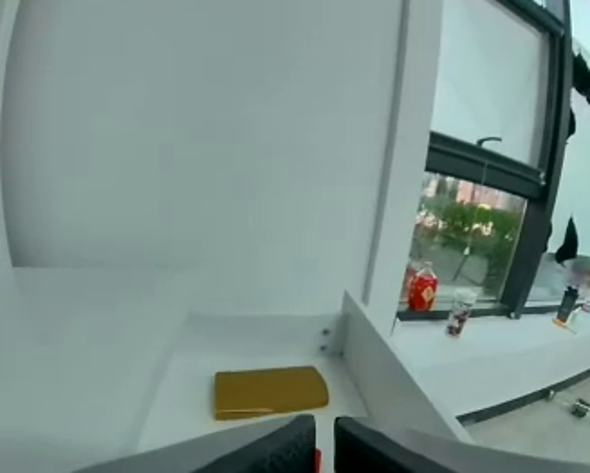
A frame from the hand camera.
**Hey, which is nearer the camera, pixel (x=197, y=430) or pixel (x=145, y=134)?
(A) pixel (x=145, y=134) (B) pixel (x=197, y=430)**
B

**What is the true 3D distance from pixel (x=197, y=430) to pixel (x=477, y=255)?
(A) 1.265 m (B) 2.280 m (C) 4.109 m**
A

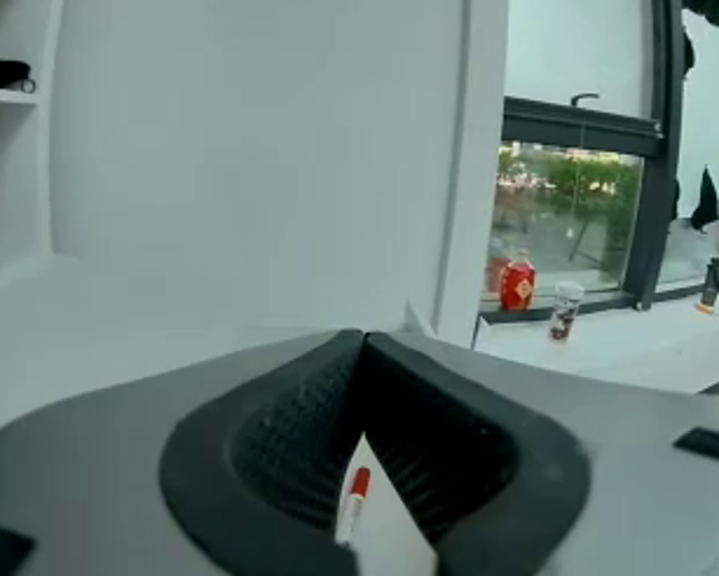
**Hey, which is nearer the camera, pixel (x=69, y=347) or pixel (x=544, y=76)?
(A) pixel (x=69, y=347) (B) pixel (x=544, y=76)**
A

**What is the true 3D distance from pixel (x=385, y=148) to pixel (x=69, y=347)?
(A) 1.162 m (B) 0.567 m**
B

